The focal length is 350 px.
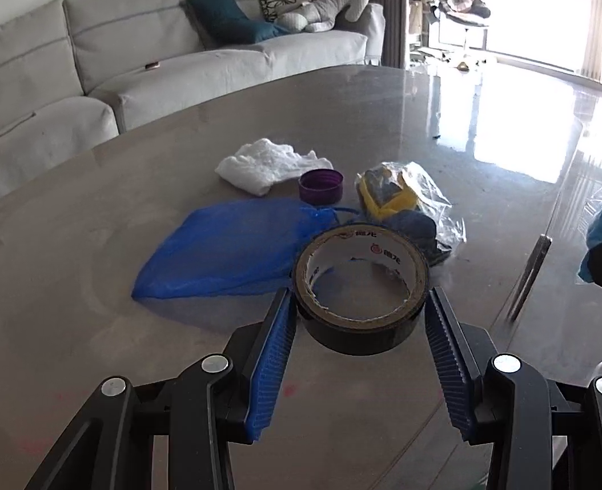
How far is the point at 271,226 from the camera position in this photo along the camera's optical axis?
10.59 inches

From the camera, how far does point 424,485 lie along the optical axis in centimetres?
43.5

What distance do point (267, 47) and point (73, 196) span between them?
4.373 feet

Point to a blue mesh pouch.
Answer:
(224, 254)

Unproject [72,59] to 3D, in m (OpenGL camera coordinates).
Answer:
(-1.142, 0.823, -1.249)

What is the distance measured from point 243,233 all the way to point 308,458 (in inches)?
6.68

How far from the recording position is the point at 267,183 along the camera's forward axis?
345 mm

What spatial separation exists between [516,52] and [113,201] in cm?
403.8

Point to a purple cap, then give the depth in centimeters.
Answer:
[320,186], 35.1 centimeters

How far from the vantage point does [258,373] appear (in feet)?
0.26

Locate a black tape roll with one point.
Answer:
(360, 289)

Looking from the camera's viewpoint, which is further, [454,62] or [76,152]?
[454,62]

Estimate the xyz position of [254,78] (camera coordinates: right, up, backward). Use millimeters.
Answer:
(-220, 703, -1389)

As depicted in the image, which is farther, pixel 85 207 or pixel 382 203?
pixel 85 207

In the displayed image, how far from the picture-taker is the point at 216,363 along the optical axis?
3.17 inches

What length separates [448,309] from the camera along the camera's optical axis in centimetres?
9.6

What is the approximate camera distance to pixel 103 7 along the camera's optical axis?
4.191ft

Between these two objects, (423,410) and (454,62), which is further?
(454,62)

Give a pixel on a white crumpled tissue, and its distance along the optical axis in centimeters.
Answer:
[271, 163], 37.3 centimeters

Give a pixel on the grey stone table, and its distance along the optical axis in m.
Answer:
(69,289), 0.271 m

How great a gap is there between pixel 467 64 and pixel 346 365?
338.7cm

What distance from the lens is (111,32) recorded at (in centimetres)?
133.3
